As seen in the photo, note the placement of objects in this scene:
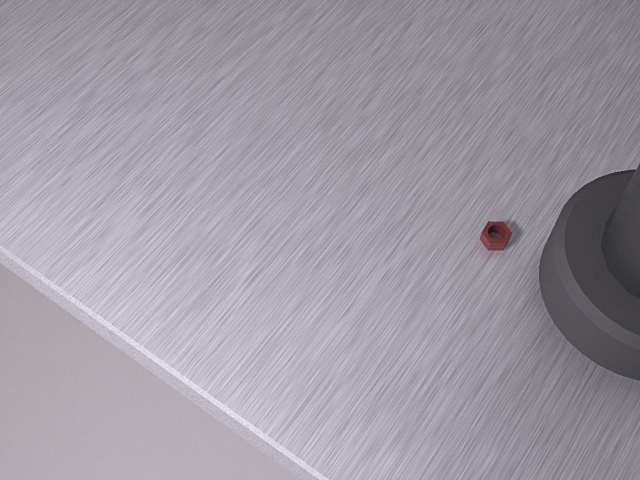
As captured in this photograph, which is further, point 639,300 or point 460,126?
point 460,126

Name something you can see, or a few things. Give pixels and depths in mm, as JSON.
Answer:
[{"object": "nut", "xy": [499, 229], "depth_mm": 393}]

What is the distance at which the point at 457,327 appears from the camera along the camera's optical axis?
36.9 centimetres

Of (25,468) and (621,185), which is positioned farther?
(25,468)

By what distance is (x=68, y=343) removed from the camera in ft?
3.766

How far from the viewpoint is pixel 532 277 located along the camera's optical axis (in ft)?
1.256

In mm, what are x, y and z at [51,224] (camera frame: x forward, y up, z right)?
(399, 8, -134)

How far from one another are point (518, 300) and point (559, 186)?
7.2 centimetres

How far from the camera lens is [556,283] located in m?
0.351

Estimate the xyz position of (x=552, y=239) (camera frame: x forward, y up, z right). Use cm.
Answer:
(35.8, 0.0, 10.4)

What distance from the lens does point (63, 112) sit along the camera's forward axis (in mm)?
436

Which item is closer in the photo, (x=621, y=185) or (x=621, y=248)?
(x=621, y=248)

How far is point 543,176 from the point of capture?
16.27 inches

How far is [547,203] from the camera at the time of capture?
1.328 feet

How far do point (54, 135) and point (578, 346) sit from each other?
0.941 ft

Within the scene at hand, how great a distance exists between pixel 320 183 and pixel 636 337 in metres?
0.169

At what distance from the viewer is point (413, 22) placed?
1.545 feet

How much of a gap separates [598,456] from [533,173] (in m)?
0.148
